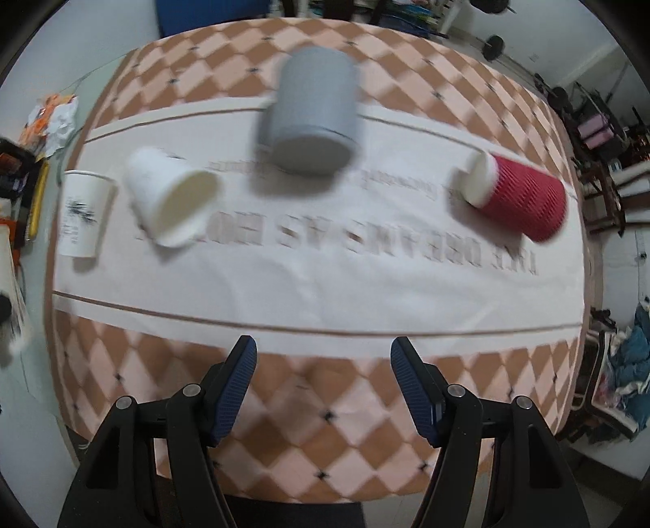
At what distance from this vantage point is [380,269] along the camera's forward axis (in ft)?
0.74

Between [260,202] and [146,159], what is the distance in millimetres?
117

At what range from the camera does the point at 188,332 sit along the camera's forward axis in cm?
20.9

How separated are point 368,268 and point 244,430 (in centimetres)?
20.1

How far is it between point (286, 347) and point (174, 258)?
5.41 inches

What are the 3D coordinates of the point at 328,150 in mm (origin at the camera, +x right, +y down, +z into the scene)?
(4, -95, 172)

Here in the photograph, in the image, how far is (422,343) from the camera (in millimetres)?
225

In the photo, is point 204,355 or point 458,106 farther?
point 458,106

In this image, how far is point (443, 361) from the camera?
0.23 meters

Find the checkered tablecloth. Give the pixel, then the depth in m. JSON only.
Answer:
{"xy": [325, 427], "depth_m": 0.213}

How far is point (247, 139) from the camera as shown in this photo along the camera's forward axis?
222 millimetres

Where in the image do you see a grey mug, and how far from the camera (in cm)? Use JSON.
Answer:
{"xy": [313, 114], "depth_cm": 15.1}

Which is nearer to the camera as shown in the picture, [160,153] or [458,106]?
[160,153]

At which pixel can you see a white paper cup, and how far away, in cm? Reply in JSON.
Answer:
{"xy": [173, 207], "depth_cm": 17.3}

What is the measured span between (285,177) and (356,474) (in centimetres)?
32.2

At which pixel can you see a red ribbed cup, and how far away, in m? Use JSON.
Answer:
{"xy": [524, 199], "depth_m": 0.176}

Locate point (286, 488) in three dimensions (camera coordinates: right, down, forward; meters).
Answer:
(-0.042, 0.241, 0.205)

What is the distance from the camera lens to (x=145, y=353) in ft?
0.67

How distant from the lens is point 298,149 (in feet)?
0.57

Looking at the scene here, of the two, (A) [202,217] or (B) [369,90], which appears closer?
(A) [202,217]

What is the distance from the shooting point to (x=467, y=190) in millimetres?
225
